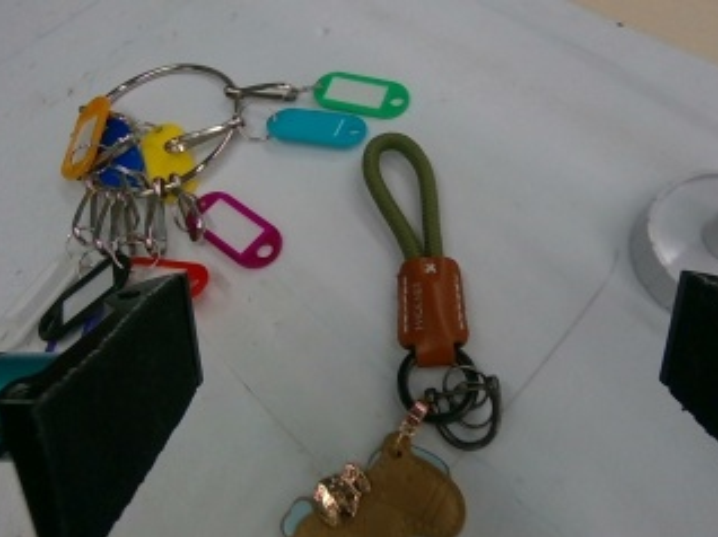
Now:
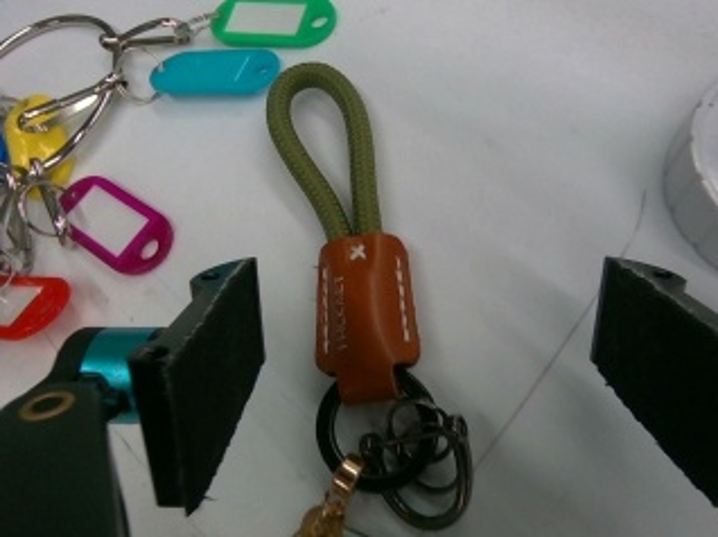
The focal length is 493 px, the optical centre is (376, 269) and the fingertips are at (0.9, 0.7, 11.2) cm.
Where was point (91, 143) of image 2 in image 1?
[214, 166]
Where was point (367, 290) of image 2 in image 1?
[437, 293]
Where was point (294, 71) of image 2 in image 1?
[383, 137]
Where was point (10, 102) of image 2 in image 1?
[147, 126]
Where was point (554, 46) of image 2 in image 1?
[563, 144]
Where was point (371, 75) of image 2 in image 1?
[433, 146]
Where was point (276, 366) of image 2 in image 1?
[362, 342]
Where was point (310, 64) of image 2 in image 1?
[395, 134]
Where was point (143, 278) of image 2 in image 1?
[259, 271]
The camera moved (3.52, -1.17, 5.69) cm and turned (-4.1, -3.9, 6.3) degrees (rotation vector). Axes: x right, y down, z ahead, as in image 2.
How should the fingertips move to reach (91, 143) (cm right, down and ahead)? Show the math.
Match in image 1: (214, 166)
Lens distortion: small
Corrected for the turn = (214, 166) rotated by (4.1, 3.9, -6.3) degrees = (236, 148)
Parallax in x = 236 − 91 = 145 px
Pixels from centre = 236 − 376 = -140 px
Depth = (focal length × move right − pixels from centre × move ahead) ÷ parallax = (493 × 3.52 − (-140) × 5.69) ÷ 145 = (1735.36 − (-796.6)) ÷ 145 = 2531.96 ÷ 145 = 17.5 cm
Right of the camera = (x − centre x) × depth ÷ focal length = (91 − 376) × 17.5 ÷ 493 = -10.1 cm
Down from the camera = (y − centre y) × depth ÷ focal length = (143 − 269) × 17.5 ÷ 493 = -4.5 cm
From the fingertips = (right, down, depth) − fingertips = (-10.1, -4.5, 17.5) − (0.9, 0.7, 11.2) = (-11.0, -5.2, 6.3) cm
Would the fingertips close on that exact spot? no
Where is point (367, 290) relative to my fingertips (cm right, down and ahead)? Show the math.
Match in image 1: (437, 293)
Lens distortion: small
Corrected for the turn = (437, 293) rotated by (4.1, 3.9, -6.3) degrees = (472, 249)
Parallax in x = 472 − 367 = 105 px
Pixels from centre = 472 − 376 = 96 px
Depth = (focal length × move right − pixels from centre × move ahead) ÷ parallax = (493 × 3.52 − 96 × 5.69) ÷ 105 = (1735.36 − 546.24) ÷ 105 = 1189.12 ÷ 105 = 11.3 cm
Right of the camera = (x − centre x) × depth ÷ focal length = (367 − 376) × 11.3 ÷ 493 = -0.2 cm
Down from the camera = (y − centre y) × depth ÷ focal length = (290 − 269) × 11.3 ÷ 493 = 0.5 cm
From the fingertips = (right, down, depth) − fingertips = (-0.2, 0.5, 11.3) − (0.9, 0.7, 11.2) = (-1.1, -0.2, 0.1) cm
Would the fingertips close on that exact spot? yes
